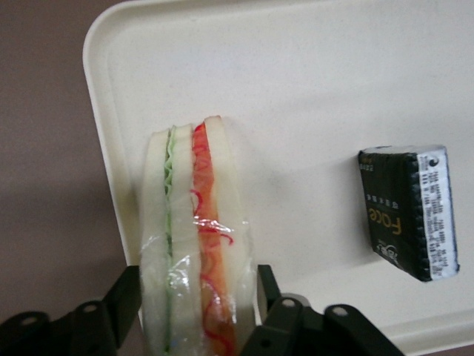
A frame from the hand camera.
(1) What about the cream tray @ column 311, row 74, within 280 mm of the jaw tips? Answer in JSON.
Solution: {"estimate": true}
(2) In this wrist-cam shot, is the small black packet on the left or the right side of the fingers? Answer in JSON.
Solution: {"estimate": "right"}
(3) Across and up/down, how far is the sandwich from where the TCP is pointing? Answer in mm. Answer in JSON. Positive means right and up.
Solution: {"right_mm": -8, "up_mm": 30}
